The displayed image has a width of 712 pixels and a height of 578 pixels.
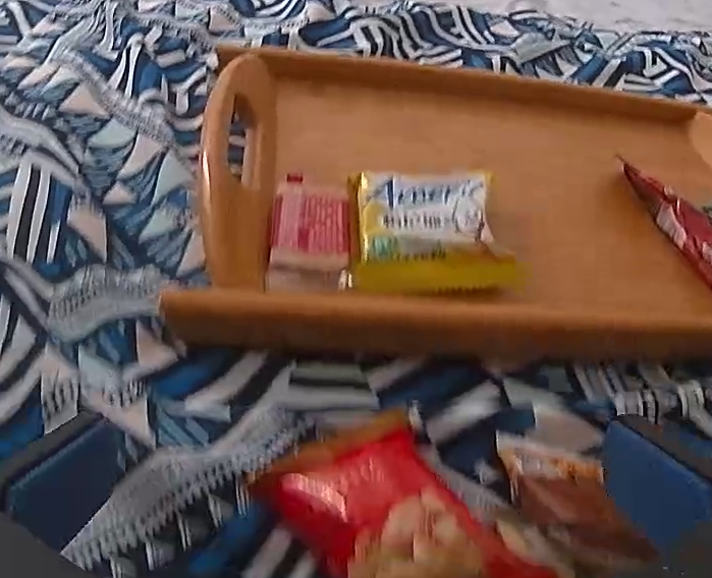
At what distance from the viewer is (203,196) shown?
0.323 meters

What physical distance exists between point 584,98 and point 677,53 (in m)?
0.202

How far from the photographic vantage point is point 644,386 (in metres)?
0.306

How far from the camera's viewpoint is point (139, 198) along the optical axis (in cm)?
36.7

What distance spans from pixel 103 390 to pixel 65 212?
0.342 ft

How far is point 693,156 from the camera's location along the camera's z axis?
19.36 inches

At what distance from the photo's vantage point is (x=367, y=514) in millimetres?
216

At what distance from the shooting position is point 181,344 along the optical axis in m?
0.297

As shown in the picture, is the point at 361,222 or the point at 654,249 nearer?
the point at 361,222

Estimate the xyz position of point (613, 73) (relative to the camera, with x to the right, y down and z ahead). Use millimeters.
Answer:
(212, -175, 582)

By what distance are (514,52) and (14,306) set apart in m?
0.431

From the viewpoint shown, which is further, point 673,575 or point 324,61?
point 324,61

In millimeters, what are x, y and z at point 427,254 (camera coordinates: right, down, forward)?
(31, -15, 336)

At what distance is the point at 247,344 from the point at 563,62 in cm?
40.6

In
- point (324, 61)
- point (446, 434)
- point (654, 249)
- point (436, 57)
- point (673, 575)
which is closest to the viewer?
point (673, 575)

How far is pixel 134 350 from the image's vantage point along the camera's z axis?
0.287 meters

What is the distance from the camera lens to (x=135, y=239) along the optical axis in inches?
13.60

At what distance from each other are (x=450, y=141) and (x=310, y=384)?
0.703 ft

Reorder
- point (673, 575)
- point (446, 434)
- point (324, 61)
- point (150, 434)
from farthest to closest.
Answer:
point (324, 61) > point (446, 434) > point (150, 434) > point (673, 575)

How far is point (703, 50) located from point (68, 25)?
57.8 cm

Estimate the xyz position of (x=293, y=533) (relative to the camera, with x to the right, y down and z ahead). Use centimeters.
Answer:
(-2.0, 7.8, 23.3)

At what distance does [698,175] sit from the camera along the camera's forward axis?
47.2cm

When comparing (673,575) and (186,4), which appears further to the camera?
(186,4)
